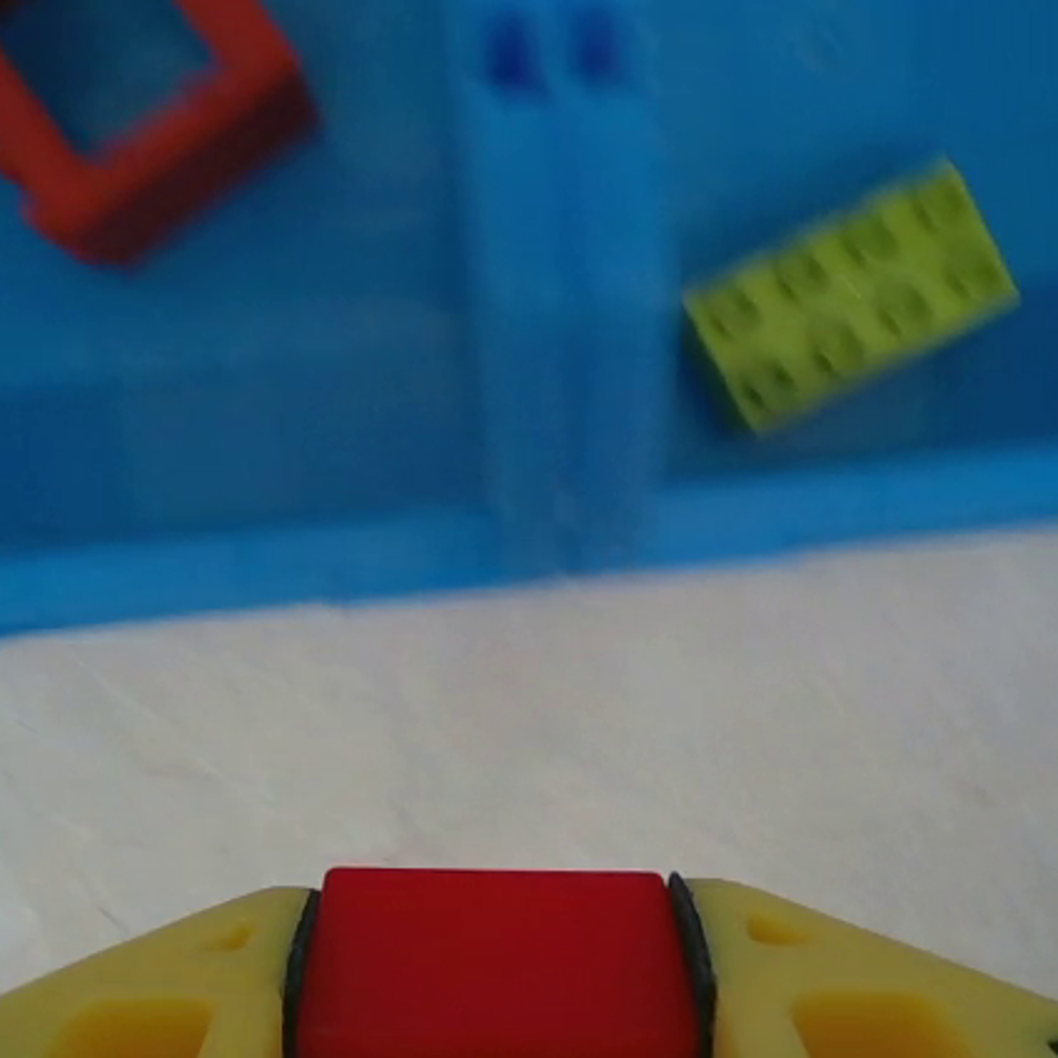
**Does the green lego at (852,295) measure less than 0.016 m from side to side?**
No

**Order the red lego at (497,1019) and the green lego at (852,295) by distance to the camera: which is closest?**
Pretty sure it's the red lego.

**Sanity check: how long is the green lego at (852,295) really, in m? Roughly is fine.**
It's 0.06 m long.

